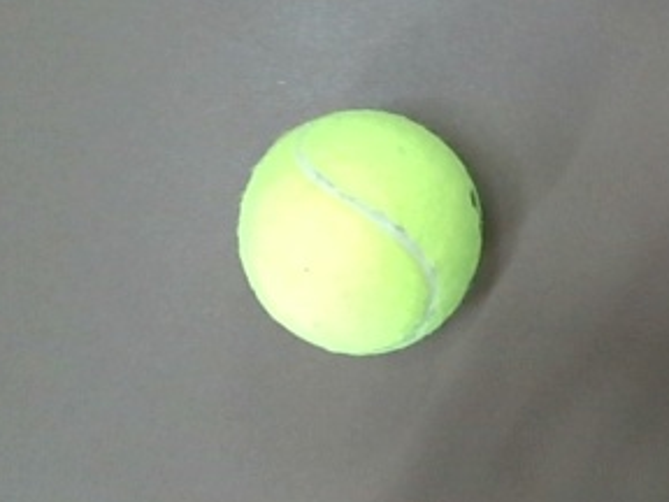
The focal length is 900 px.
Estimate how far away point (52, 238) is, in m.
0.282
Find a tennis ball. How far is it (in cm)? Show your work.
Pixel: (361, 214)
Edge pixels: (358, 110), (358, 354)
Span in the image = 354 - 110 = 244 px
True span ≈ 6.5 cm
Distance = focal length * true span / span in the image = 900 * 6.5 / 244 = 24.0 cm
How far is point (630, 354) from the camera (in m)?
0.277
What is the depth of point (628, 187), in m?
0.271
